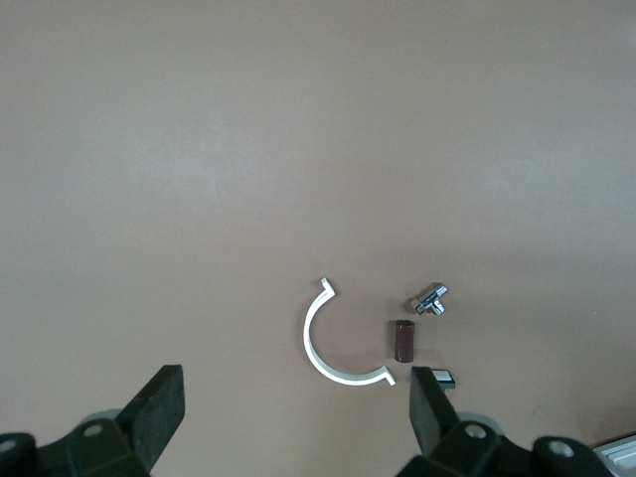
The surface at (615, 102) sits 58 centimeters from the camera.
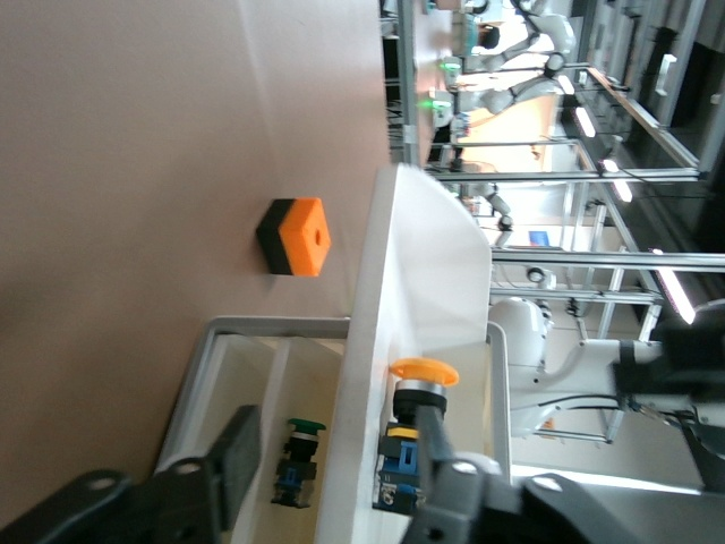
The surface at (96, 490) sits 10 centimeters from the camera.
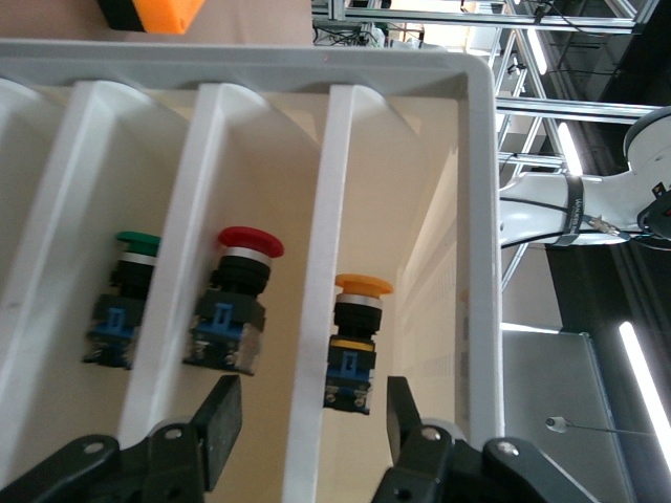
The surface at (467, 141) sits 18 centimeters from the camera.
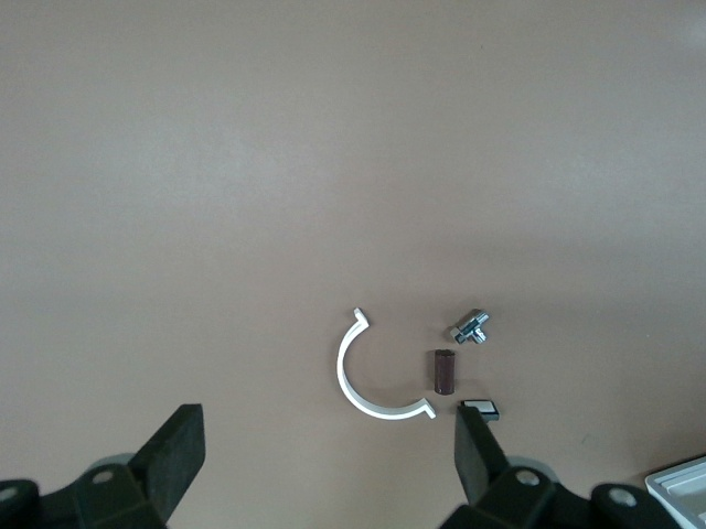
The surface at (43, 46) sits 59 centimeters from the camera.
